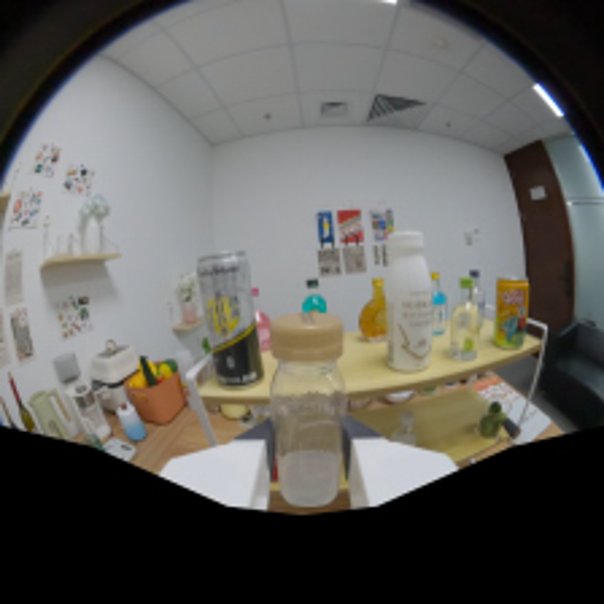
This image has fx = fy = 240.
Q1. Which one is closer to the lens, the white plastic bottle located at x=408, y=303 or the tan cork-coloured lid, in this image?
a) the white plastic bottle
b) the tan cork-coloured lid
A1. b)

Q2. depth from camera for the curved pale wooden shelf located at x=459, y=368
a) 33.0 centimetres
b) 51.5 centimetres
c) 21.1 centimetres
d) 13.5 centimetres
A2. c)

Q3. From the camera's point of view, is the orange bottle located at x=373, y=308 or the tall black-and-silver can farther away?
a) the orange bottle
b) the tall black-and-silver can
A3. a)

Q4. Grasp planning: width of the tall black-and-silver can?
a) 8.6 centimetres
b) 15.0 centimetres
c) 5.0 centimetres
A4. c)

